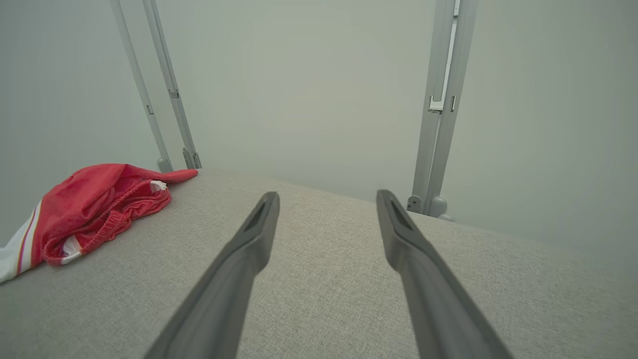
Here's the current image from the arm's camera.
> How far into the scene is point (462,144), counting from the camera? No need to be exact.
58 cm
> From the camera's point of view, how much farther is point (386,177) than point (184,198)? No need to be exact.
24 cm
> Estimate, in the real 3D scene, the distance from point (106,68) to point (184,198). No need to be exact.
70 cm
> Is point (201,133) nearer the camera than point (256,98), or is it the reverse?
Point (256,98)
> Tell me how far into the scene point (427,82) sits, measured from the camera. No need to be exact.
55 cm
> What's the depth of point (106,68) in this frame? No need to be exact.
79 cm
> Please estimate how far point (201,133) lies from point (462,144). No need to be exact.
97 cm
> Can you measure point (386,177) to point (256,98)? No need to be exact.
49 cm
